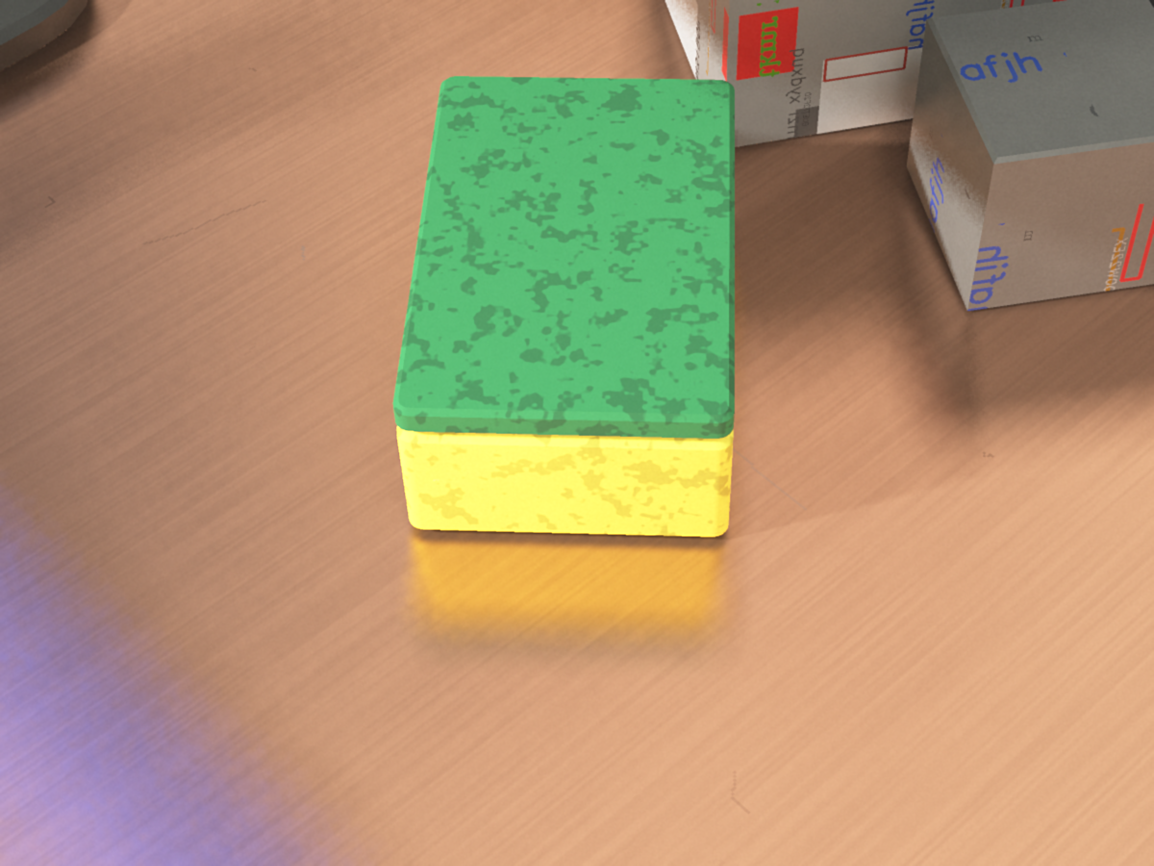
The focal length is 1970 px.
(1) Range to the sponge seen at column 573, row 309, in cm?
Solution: 34.4
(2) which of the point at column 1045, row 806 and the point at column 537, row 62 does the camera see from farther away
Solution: point at column 537, row 62
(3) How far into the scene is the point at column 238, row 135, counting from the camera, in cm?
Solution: 42.7
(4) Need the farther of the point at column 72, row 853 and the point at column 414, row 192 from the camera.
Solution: point at column 414, row 192
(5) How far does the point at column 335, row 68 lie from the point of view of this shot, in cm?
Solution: 44.1
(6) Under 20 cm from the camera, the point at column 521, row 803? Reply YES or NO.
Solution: NO
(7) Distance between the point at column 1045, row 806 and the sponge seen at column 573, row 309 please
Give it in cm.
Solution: 11.4
